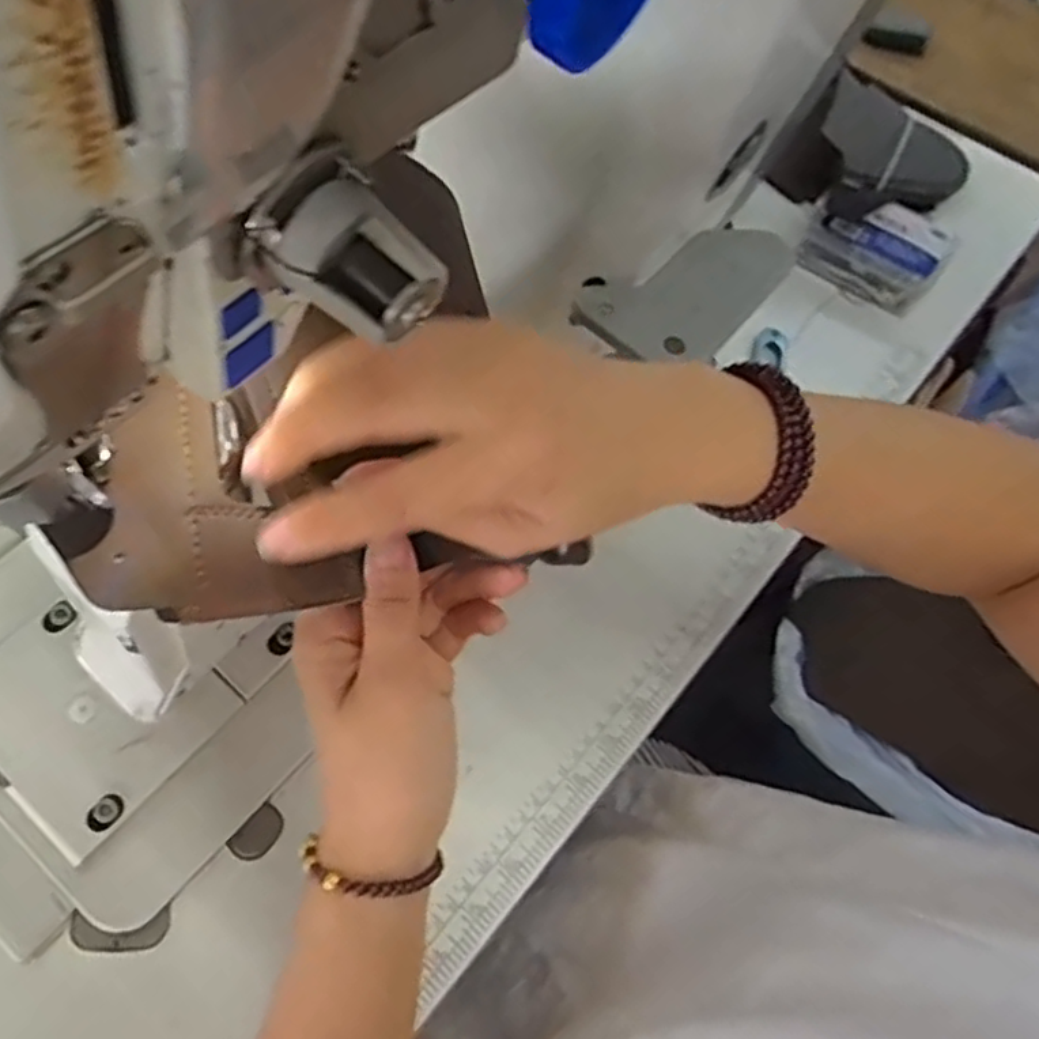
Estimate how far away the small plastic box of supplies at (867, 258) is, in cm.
56.4
